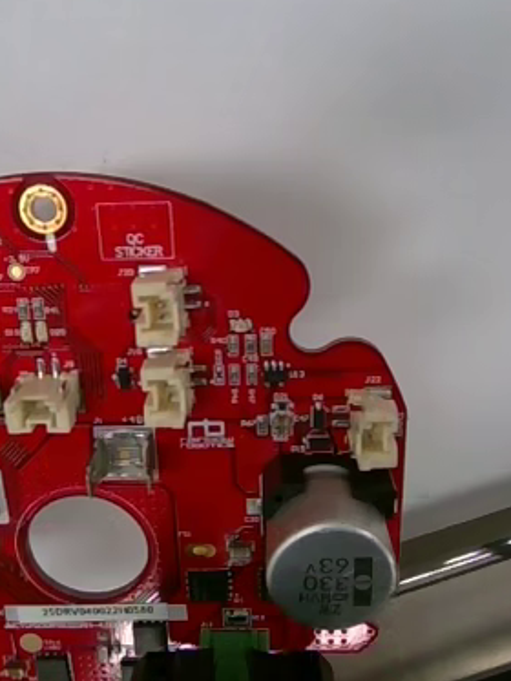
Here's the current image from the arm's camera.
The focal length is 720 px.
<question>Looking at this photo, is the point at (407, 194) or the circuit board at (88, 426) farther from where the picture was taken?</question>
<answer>The point at (407, 194).</answer>
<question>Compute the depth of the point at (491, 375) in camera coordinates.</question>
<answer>Approx. 153 millimetres.</answer>
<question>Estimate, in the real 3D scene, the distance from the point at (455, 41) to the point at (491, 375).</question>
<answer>Approx. 67 millimetres.</answer>
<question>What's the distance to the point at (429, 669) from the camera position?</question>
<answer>Approx. 149 millimetres.</answer>
